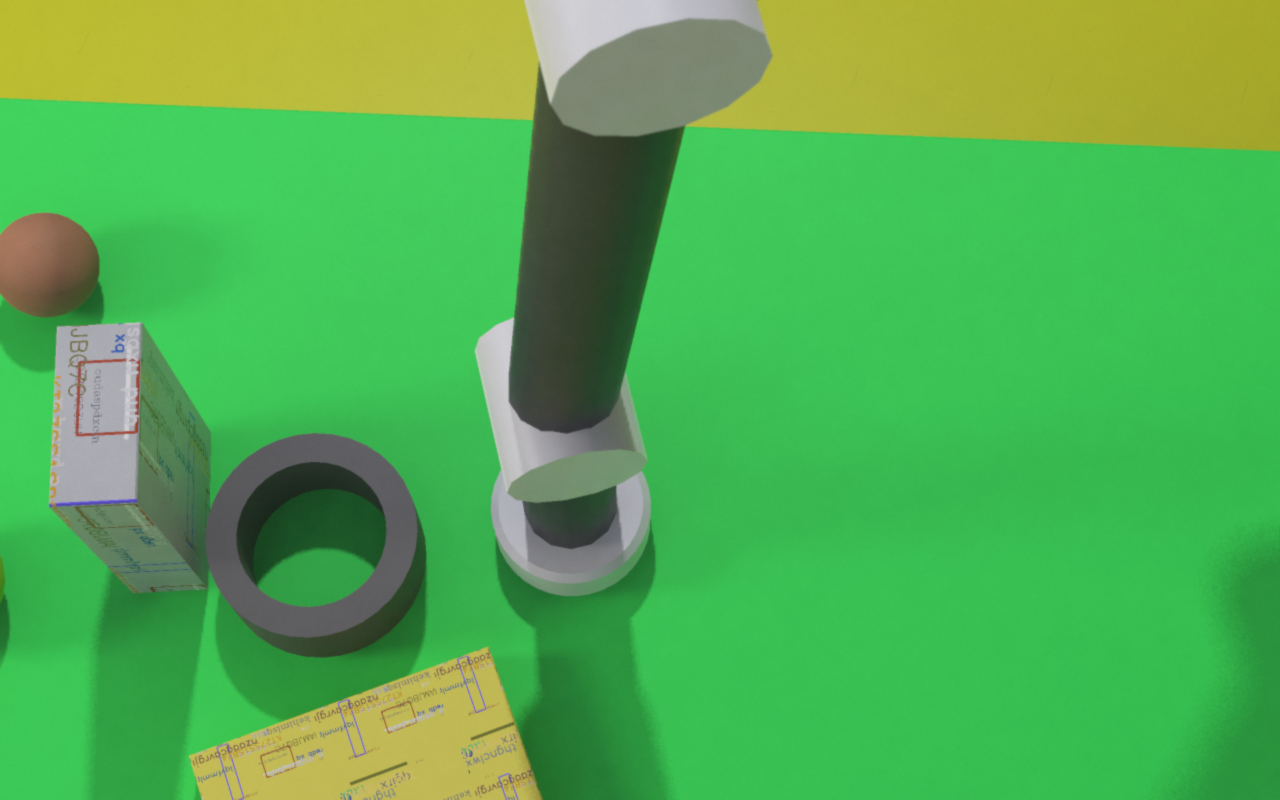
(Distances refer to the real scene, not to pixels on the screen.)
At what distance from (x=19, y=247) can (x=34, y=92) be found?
0.824 m

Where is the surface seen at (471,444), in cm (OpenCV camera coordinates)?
(-9.1, 2.4, 108.7)

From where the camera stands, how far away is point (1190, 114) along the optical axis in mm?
1827

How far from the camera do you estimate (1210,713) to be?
1.040 m

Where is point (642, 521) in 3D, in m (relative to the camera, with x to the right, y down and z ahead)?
(0.001, 0.063, 1.037)

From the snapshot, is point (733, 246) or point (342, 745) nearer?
point (342, 745)

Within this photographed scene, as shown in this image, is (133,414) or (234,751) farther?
(234,751)

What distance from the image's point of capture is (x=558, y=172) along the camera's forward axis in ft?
2.110

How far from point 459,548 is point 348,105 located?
2.793 feet

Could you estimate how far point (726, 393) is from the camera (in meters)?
1.097

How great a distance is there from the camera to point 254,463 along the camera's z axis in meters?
1.033

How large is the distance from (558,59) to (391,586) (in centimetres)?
51.4

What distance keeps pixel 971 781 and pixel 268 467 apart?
1.290ft

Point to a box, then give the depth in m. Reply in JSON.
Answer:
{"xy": [130, 458], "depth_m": 0.913}

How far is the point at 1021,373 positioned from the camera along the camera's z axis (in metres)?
1.101

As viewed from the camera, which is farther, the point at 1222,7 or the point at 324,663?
the point at 1222,7

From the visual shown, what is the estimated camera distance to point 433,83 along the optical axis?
1.835 metres

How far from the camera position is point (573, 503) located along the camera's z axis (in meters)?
0.956
